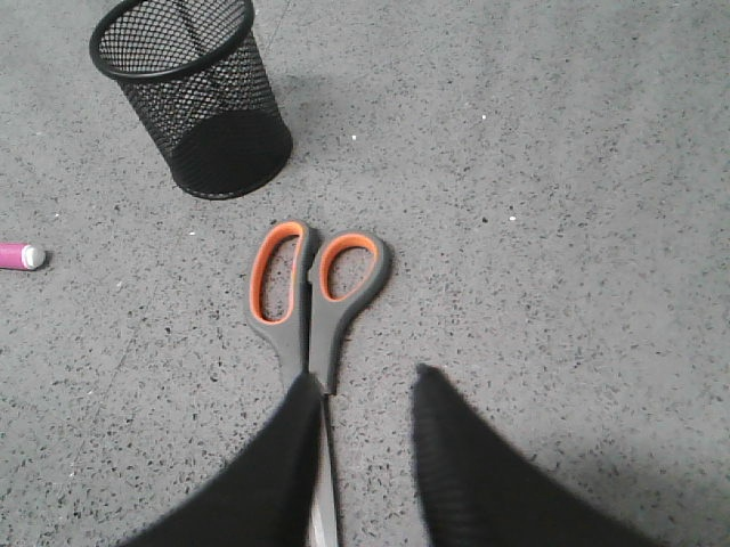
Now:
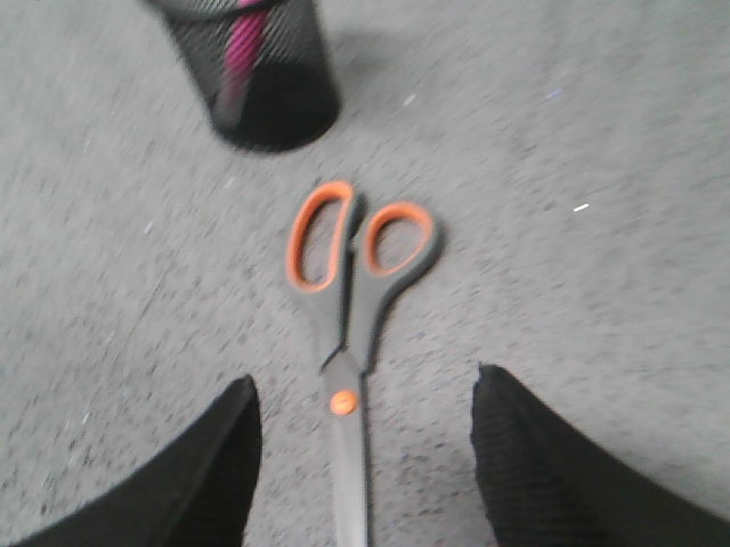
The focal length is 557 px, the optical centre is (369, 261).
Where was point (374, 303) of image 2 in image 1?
[331, 329]
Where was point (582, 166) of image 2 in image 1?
[512, 181]
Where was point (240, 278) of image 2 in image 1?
[207, 322]
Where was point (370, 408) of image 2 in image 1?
[335, 426]
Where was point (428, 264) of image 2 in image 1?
[378, 287]
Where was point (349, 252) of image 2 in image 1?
[307, 284]
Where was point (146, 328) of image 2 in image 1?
[124, 378]
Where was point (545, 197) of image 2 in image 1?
[481, 213]
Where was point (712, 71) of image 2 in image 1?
[624, 79]
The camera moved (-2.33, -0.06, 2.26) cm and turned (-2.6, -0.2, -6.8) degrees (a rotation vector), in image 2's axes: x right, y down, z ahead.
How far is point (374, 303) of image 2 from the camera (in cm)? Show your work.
Same point in image 1: (331, 329)
Lens distortion: small
Without the rotation = (331, 329) rotated by (2.6, 0.2, 6.8) degrees = (327, 299)
Disparity in x = 327 − 374 = -47 px
Pixels from centre = 327 − 369 = -42 px
Depth = (focal length × move right − pixels from centre × move ahead) ÷ disparity = (557 × (-2.33) − (-42) × 2.26) ÷ (-47) = (-1297.81 − (-94.92)) ÷ (-47) = -1202.89 ÷ (-47) = 25.6 cm
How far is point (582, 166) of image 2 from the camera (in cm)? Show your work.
Same point in image 1: (512, 181)
Lens distortion: small
Without the rotation = (512, 181) rotated by (2.6, 0.2, 6.8) degrees = (525, 173)
Disparity in x = 525 − 582 = -57 px
Pixels from centre = 525 − 369 = 156 px
Depth = (focal length × move right − pixels from centre × move ahead) ÷ disparity = (557 × (-2.33) − 156 × 2.26) ÷ (-57) = (-1297.81 − 352.56) ÷ (-57) = -1650.37 ÷ (-57) = 29.0 cm
